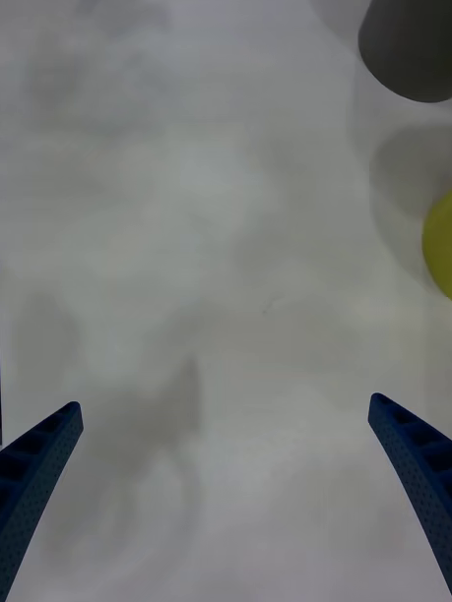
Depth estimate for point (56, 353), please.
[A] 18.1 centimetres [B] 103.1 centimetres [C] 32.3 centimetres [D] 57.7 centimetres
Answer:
[C] 32.3 centimetres
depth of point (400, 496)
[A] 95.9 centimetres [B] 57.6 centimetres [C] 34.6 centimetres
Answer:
[C] 34.6 centimetres
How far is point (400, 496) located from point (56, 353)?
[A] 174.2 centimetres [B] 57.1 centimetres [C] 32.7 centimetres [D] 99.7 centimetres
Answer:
[C] 32.7 centimetres
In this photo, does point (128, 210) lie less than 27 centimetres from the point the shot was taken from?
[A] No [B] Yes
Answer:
[A] No
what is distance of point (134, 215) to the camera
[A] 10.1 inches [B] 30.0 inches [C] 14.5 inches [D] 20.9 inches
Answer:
[C] 14.5 inches
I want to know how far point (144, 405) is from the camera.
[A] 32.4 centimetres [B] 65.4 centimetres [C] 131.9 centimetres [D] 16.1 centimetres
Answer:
[A] 32.4 centimetres
